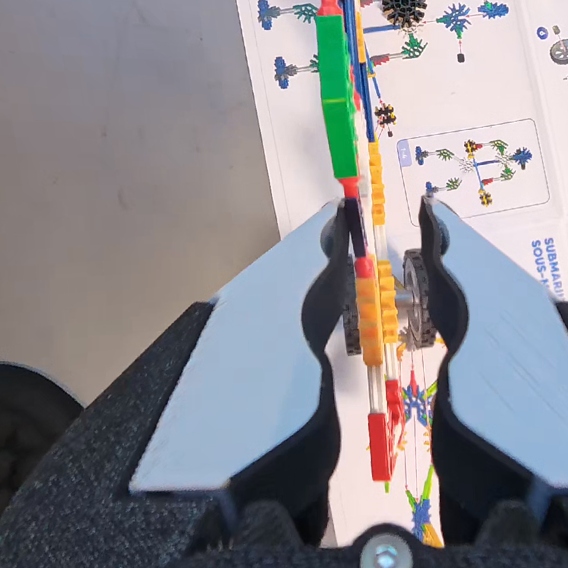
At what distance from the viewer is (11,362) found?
0.858 ft

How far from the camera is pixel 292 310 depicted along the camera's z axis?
0.094 metres

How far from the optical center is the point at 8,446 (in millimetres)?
241

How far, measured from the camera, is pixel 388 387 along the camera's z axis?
0.669ft

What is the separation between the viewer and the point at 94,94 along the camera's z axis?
0.254 metres

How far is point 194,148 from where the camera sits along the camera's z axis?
24.7cm
